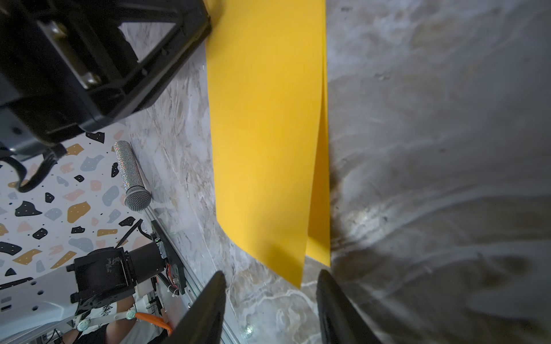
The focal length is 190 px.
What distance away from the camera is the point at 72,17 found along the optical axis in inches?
3.63

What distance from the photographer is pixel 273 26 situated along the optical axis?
89 mm

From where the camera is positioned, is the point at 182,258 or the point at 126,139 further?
the point at 126,139

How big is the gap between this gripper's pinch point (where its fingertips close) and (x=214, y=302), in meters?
0.03

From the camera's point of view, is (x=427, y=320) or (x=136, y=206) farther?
(x=136, y=206)

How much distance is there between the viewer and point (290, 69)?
0.09 metres

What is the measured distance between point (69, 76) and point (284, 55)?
10.3cm

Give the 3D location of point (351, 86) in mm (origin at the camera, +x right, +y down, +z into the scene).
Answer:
(30, -30, 72)

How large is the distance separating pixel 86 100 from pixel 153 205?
1.390 feet

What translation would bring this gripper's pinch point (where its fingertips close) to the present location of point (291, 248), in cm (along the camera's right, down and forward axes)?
(1.3, -0.8, 1.9)

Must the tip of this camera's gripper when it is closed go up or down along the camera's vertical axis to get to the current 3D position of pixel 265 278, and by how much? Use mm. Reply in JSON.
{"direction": "down", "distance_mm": 27}

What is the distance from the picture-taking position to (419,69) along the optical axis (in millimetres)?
57

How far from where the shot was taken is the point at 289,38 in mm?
85

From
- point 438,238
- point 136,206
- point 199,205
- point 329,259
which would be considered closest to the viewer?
point 438,238

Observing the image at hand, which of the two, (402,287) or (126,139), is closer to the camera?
(402,287)

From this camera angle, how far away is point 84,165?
0.54 meters

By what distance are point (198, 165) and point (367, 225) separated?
6.67 inches

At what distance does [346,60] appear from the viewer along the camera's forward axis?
71 mm

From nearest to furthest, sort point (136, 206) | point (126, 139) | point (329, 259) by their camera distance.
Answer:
point (329, 259) → point (136, 206) → point (126, 139)

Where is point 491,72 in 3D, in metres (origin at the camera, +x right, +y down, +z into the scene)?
(0.054, -0.022, 0.047)

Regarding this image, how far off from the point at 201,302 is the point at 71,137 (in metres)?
0.11

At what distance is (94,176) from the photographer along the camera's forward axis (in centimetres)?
56.4

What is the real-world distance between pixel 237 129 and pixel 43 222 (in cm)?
72.4

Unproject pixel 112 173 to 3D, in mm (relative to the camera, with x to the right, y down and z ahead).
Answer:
(-486, 8, 588)

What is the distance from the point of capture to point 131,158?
1.673 ft

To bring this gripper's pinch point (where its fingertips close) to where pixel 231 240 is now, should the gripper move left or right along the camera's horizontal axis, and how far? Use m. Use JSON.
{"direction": "left", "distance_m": 0.034}

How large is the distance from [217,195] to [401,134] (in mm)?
145
